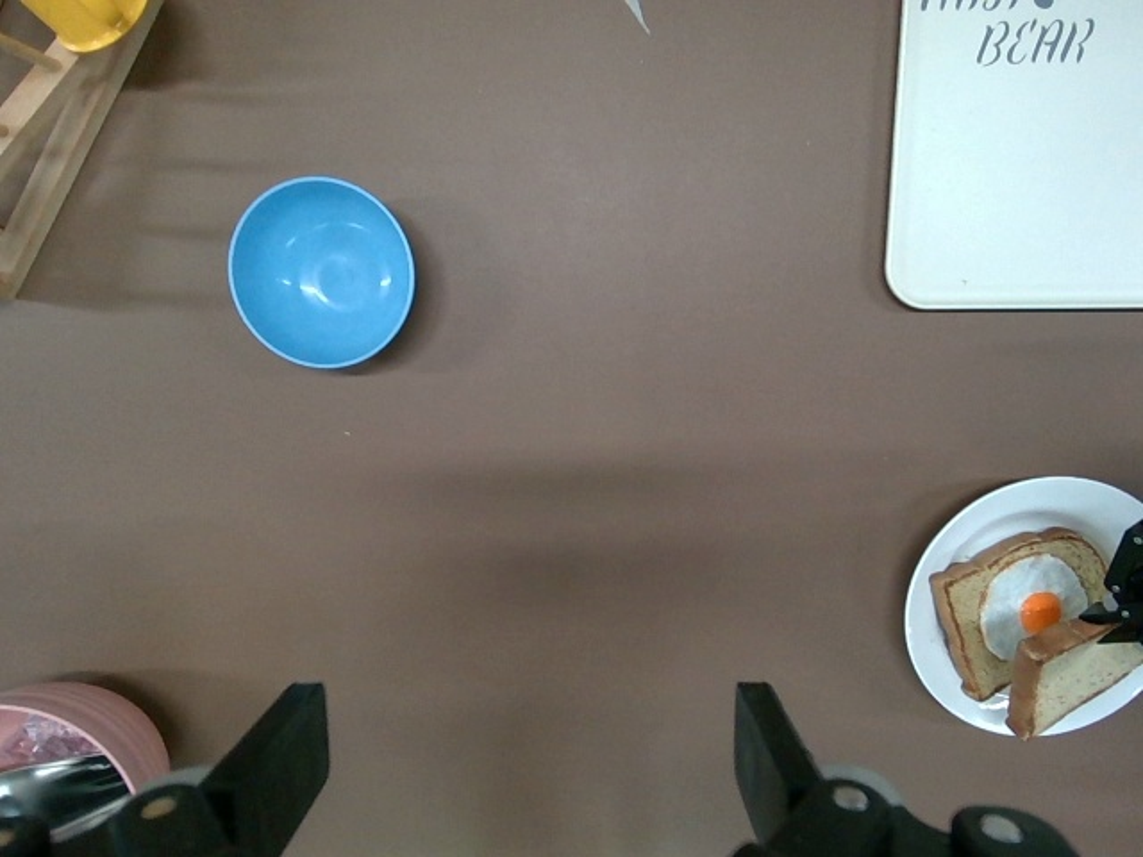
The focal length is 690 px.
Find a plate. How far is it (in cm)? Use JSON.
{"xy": [1090, 507], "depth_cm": 54.9}
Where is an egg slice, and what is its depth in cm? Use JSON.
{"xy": [1038, 593], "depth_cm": 55.0}
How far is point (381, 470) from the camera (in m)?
0.574
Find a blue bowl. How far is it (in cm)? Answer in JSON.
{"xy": [318, 254], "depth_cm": 53.3}
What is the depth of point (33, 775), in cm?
58.3
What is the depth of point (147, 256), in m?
0.549
